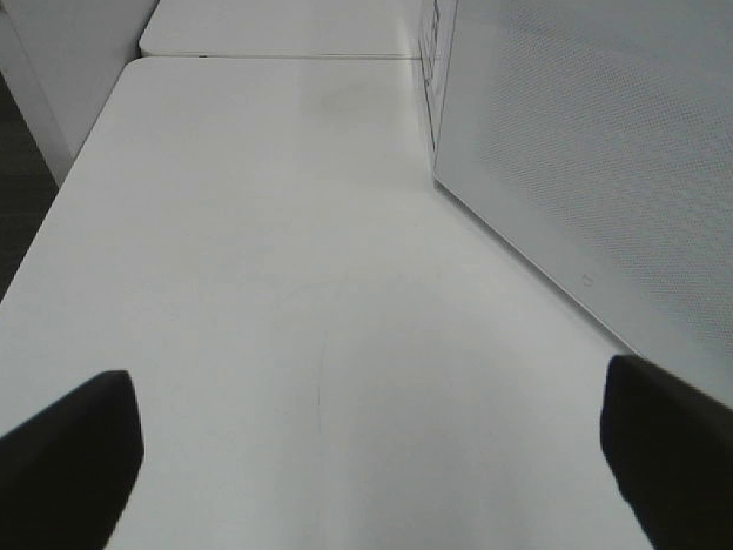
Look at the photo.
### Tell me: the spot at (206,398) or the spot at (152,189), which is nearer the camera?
the spot at (206,398)

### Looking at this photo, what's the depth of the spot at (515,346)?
43.2 cm

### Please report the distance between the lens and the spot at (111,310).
45.1 cm

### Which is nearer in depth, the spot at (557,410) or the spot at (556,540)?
the spot at (556,540)

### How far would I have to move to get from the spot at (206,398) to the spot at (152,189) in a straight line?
23.3 cm

